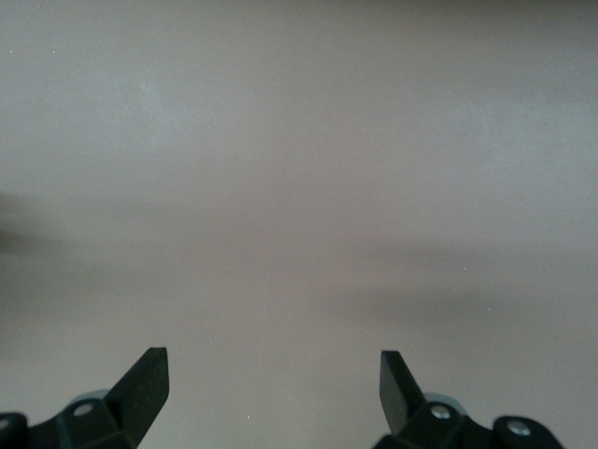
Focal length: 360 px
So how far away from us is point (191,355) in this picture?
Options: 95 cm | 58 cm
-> 58 cm
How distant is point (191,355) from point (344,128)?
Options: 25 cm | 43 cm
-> 43 cm
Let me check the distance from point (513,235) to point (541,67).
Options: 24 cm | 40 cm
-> 24 cm
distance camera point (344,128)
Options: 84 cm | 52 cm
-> 52 cm
